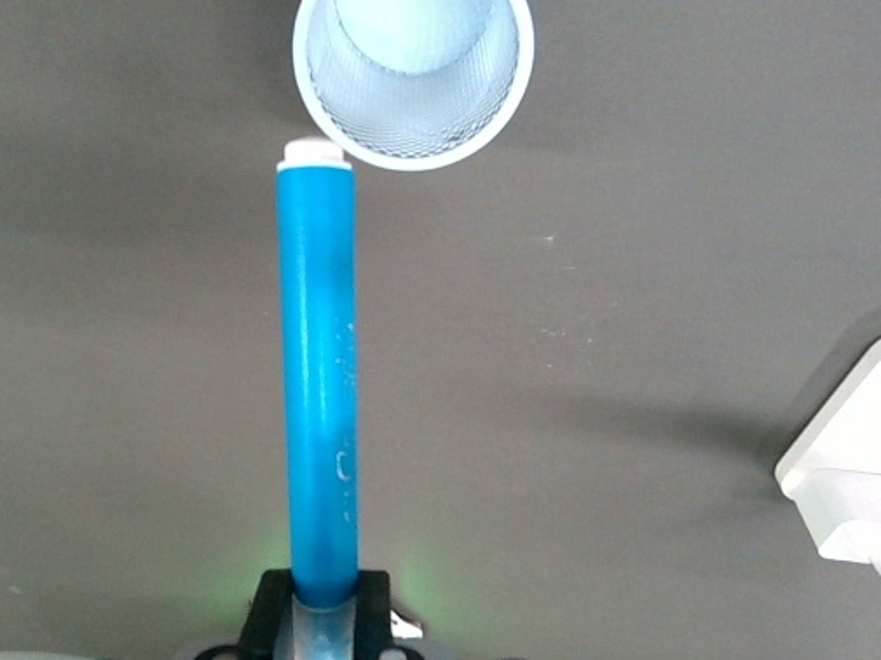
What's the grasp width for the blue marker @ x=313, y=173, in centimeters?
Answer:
1.4 cm
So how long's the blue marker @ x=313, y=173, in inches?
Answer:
3.9 in
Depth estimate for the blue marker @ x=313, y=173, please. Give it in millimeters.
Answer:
126 mm
